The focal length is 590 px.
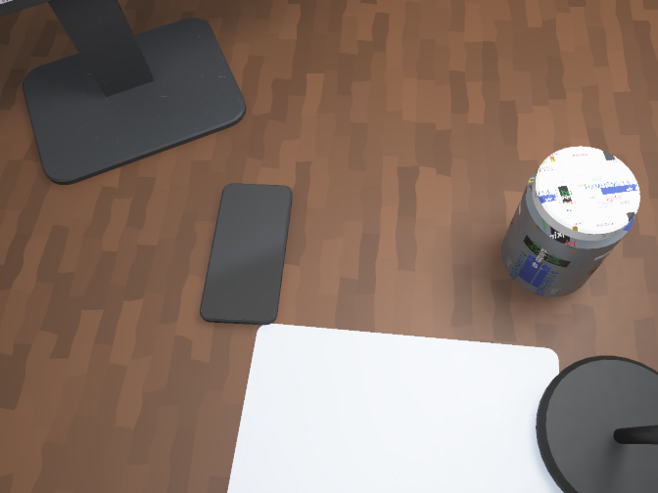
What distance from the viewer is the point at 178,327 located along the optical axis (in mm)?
550

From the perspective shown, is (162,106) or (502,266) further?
(162,106)

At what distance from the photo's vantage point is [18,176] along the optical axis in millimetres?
637

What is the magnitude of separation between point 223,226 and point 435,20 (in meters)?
0.359

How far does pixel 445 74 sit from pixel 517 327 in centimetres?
30.2

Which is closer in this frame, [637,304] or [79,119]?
[637,304]

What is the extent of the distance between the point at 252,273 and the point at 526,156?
12.05 inches

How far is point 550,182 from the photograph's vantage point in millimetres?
444

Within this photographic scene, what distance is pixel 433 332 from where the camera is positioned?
530mm

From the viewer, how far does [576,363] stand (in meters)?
0.492

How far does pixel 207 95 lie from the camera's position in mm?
656

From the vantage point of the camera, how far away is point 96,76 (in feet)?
2.089

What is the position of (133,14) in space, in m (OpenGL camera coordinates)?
(-0.237, 0.283, -0.733)

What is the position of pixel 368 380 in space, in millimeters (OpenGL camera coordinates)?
(35, -117, -514)

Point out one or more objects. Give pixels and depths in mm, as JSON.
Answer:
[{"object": "jar", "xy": [569, 220], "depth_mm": 429}, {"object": "phone", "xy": [248, 254], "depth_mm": 567}, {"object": "monitor", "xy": [124, 91], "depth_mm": 666}]

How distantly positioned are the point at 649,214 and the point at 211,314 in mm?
434

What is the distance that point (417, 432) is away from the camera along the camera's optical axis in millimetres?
491

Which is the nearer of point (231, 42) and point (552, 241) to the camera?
point (552, 241)
